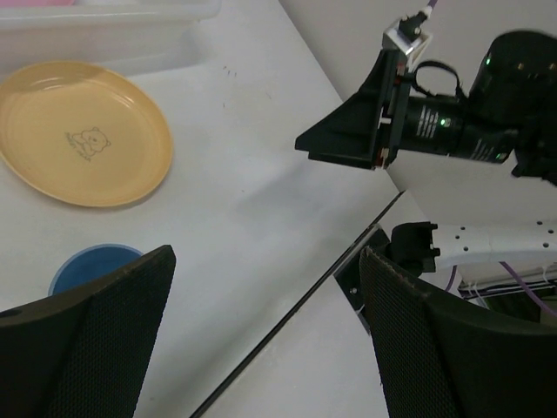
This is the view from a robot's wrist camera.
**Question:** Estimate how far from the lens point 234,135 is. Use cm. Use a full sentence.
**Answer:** Point 234,135 appears at a camera distance of 57.9 cm.

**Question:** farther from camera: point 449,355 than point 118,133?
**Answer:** nope

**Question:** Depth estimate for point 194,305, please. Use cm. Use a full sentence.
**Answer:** The image puts point 194,305 at a depth of 43.4 cm.

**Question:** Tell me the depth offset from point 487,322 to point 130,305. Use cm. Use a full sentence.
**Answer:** Point 130,305 is farther from the camera than point 487,322 by 3.8 cm.

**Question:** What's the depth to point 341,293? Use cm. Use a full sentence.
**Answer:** Point 341,293 is at a depth of 59.2 cm.

